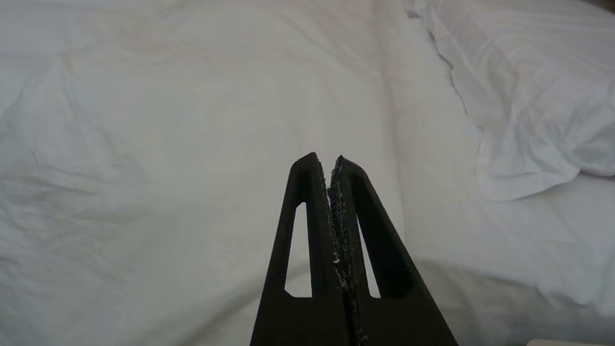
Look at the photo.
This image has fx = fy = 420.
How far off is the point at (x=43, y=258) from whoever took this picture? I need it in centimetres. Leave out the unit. 39.2
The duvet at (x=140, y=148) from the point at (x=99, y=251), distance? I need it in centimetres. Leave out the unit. 10.6
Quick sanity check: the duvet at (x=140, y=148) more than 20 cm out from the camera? Yes
